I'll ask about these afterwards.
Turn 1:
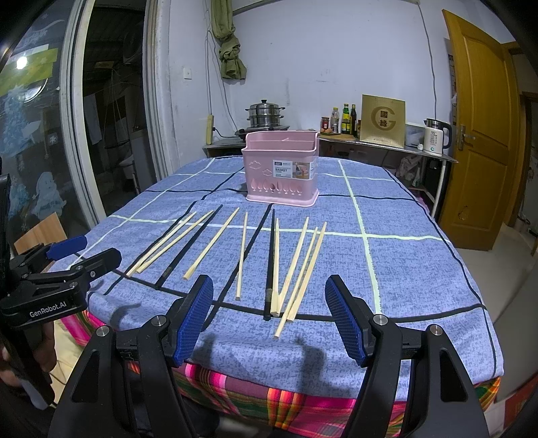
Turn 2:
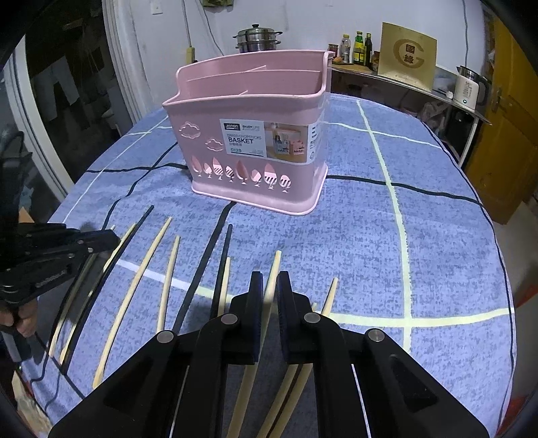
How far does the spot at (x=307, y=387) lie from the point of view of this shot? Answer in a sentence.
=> The photo places the spot at (x=307, y=387) at a depth of 0.10 meters.
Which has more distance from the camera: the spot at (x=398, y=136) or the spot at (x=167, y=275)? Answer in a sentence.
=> Of the pair the spot at (x=167, y=275) and the spot at (x=398, y=136), the one farther out is the spot at (x=398, y=136).
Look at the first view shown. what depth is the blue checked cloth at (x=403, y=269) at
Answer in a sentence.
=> The distance from the camera to the blue checked cloth at (x=403, y=269) is 0.23 meters.
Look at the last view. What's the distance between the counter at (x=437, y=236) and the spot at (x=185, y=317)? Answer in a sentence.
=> The distance of the counter at (x=437, y=236) from the spot at (x=185, y=317) is about 0.24 meters.
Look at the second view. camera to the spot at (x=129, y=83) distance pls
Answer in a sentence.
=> From the lens, the spot at (x=129, y=83) is about 0.75 meters away.
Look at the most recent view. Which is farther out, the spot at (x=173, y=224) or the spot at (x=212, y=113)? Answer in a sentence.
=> Comparing the spot at (x=212, y=113) and the spot at (x=173, y=224), the more distant object is the spot at (x=173, y=224).
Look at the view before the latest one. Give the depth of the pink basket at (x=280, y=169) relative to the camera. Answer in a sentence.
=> The distance from the camera to the pink basket at (x=280, y=169) is 0.38 meters.
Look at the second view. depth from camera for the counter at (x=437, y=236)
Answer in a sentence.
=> The camera sees the counter at (x=437, y=236) at a depth of 0.15 meters.
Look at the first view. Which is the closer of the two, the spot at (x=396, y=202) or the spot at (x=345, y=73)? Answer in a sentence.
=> Of the spot at (x=396, y=202) and the spot at (x=345, y=73), nearest the camera position is the spot at (x=396, y=202).
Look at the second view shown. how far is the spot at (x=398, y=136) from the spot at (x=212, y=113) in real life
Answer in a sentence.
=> Measured in 3D, the distance from the spot at (x=212, y=113) to the spot at (x=398, y=136) is 0.32 meters.
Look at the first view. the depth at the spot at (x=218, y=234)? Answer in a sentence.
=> The spot at (x=218, y=234) appears at a camera distance of 0.33 meters.
